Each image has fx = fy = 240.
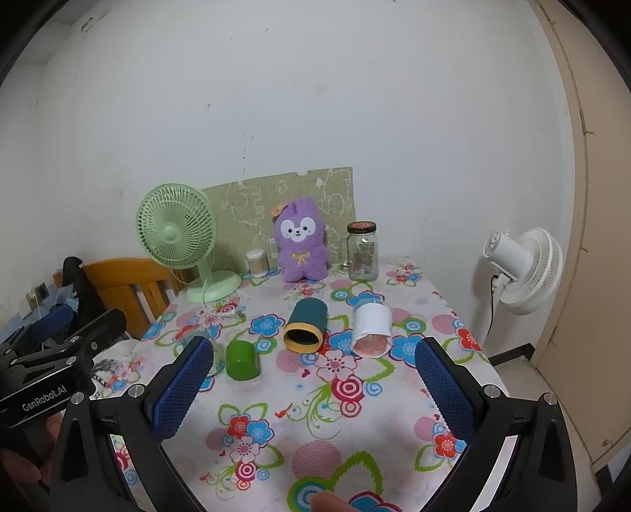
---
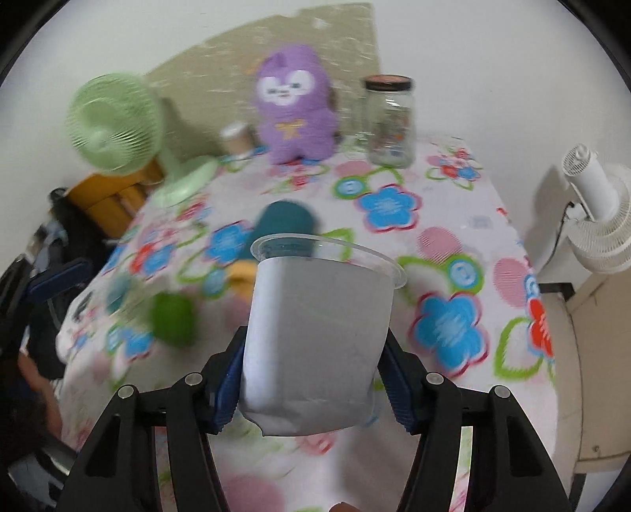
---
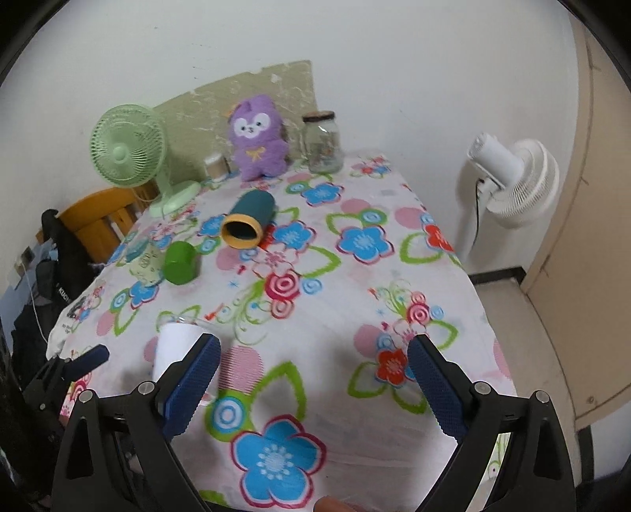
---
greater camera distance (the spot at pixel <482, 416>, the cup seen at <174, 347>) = The cup seen at <174, 347>.
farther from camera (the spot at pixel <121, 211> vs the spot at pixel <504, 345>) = The spot at pixel <504, 345>.
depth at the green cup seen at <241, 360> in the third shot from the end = 33.3 cm.
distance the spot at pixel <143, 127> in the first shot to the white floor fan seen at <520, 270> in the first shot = 126.8 cm.
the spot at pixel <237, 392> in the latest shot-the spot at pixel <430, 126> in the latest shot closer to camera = The spot at pixel <237, 392> in the latest shot.
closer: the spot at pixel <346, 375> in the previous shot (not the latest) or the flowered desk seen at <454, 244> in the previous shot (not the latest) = The spot at pixel <346, 375> in the previous shot (not the latest).
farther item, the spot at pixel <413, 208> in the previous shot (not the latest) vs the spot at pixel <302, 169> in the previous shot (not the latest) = The spot at pixel <302, 169> in the previous shot (not the latest).
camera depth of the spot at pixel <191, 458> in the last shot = 15.9 cm.
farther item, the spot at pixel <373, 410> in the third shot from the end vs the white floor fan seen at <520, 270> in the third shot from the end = The white floor fan seen at <520, 270> in the third shot from the end.
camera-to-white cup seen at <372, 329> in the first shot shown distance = 34.8 cm.
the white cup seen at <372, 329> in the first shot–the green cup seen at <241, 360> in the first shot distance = 20.0 cm.
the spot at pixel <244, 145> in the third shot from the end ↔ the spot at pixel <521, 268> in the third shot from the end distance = 89.1 cm.
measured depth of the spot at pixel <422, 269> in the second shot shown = 23.3 cm.
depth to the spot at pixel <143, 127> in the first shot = 55.0 cm.
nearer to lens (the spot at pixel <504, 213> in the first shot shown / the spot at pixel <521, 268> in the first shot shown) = The spot at pixel <521, 268> in the first shot shown.
